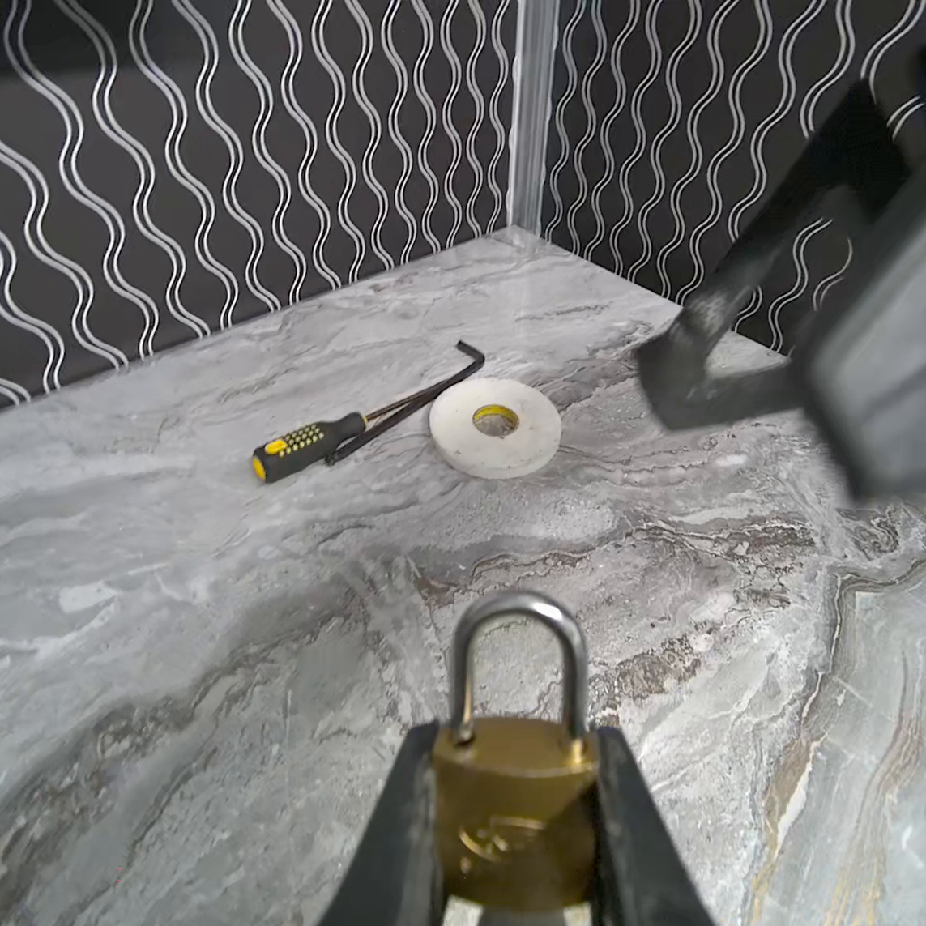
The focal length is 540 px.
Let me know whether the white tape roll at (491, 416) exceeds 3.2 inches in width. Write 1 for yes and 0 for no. 1
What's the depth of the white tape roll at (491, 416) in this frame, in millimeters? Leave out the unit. 504
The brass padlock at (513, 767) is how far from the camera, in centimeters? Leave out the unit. 8.0
